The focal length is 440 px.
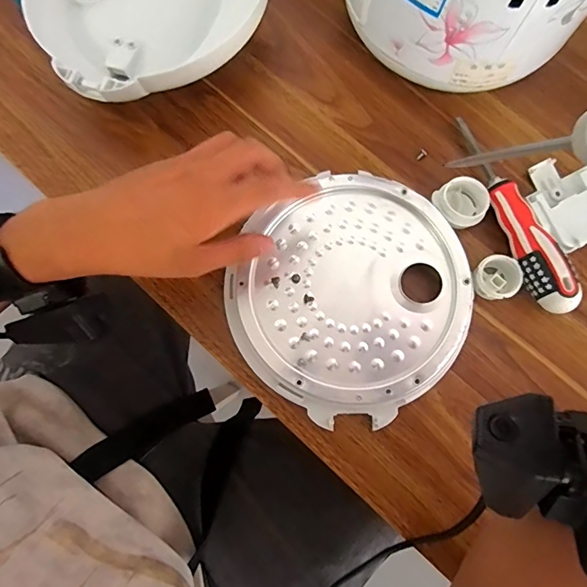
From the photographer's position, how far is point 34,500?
0.319 m

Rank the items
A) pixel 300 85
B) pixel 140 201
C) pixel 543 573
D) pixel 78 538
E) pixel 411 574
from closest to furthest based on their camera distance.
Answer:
pixel 543 573 < pixel 140 201 < pixel 78 538 < pixel 300 85 < pixel 411 574

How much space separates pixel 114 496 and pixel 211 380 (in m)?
0.634

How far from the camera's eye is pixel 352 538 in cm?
46.8

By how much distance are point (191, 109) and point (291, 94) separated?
3.64 inches

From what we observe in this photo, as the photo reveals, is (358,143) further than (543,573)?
Yes

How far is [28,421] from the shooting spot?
0.448 meters

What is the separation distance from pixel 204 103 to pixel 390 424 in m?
0.327

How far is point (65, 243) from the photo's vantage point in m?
0.254

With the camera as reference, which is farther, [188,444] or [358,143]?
[188,444]

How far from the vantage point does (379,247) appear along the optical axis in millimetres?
359

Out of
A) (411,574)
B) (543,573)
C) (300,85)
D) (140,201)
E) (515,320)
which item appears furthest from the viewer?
(411,574)

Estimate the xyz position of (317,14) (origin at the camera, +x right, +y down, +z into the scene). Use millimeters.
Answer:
(23, -268, 419)

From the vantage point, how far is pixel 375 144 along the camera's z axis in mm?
393

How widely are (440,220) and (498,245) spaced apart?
0.053 m

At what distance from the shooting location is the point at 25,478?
1.068 feet

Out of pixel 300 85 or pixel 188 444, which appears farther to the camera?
pixel 188 444

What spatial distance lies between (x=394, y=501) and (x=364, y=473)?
30mm

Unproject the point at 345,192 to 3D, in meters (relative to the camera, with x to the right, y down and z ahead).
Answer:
(0.044, -0.085, 0.369)

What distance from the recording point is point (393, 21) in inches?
13.24

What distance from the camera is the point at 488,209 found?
36.5cm

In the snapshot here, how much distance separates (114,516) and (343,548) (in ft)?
0.809

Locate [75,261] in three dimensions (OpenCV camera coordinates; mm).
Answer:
(-130, -19, 261)
